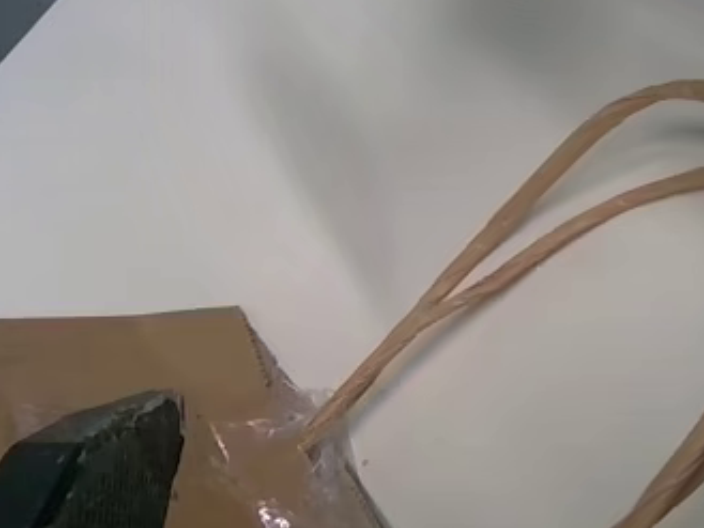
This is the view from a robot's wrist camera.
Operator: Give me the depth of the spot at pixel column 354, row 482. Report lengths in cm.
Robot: 15.7 cm
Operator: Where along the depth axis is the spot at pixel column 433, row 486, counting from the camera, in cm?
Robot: 15.1 cm
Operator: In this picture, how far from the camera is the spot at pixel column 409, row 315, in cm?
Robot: 17.9 cm
